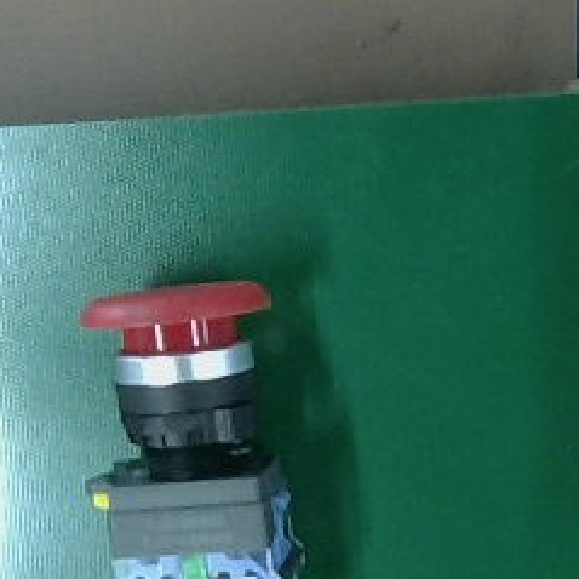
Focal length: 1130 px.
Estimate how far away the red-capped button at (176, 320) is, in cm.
24.3
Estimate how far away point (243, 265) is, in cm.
25.3
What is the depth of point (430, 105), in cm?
24.2
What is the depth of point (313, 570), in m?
0.260
